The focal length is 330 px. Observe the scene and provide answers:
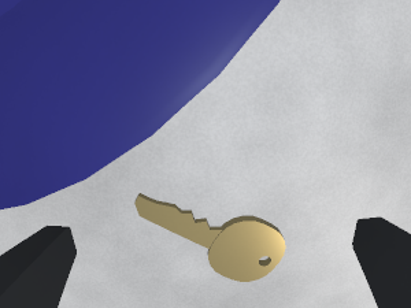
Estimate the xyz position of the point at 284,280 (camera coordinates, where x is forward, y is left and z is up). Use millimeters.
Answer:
(105, -27, -43)

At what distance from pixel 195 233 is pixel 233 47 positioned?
55 millimetres

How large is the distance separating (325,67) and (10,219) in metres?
0.106

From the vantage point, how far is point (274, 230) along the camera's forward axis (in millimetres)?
94

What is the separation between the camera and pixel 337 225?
3.88 inches

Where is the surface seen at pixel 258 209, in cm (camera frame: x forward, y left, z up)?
(9.5, -1.5, -1.7)

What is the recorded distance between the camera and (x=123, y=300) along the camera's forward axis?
106mm

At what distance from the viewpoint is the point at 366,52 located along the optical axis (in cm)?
8.0

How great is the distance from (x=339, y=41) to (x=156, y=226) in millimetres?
73

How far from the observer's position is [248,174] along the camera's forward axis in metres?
0.091

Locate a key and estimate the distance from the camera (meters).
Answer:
[224,241], 0.095 meters

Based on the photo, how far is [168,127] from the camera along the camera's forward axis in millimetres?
86

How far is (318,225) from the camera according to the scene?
0.098 meters

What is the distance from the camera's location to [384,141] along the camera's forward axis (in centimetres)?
8.9
